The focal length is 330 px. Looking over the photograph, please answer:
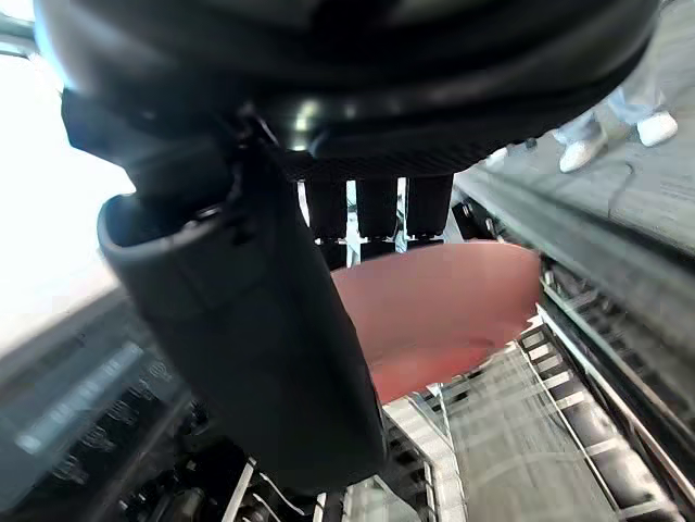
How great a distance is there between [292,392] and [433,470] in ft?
2.414

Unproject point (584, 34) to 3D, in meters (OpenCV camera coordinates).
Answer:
(0.031, -0.031, 0.043)

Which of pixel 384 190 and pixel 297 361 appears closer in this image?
pixel 297 361

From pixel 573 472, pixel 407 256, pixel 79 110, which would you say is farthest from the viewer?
pixel 573 472

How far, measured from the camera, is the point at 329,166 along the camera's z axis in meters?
0.072

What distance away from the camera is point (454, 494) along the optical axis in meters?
0.673

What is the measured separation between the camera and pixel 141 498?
269 millimetres

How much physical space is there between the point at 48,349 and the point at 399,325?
0.304m

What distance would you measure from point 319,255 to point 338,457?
43 mm

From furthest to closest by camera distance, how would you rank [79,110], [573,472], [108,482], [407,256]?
[573,472], [108,482], [407,256], [79,110]

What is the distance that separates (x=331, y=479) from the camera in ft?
0.236

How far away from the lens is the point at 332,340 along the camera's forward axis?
0.060m

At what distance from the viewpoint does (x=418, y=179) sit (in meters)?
0.112

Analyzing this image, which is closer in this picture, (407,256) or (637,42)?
(637,42)

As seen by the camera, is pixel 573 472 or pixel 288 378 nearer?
pixel 288 378

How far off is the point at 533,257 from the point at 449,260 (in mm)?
37

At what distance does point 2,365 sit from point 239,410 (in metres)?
0.288

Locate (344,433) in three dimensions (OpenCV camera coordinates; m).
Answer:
(-0.002, 0.033, 0.066)

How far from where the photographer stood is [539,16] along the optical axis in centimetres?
4.0

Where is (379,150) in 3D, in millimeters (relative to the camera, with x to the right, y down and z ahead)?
(5, -21, 59)

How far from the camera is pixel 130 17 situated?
38mm

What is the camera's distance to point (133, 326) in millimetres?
325

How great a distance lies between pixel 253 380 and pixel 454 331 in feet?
0.245
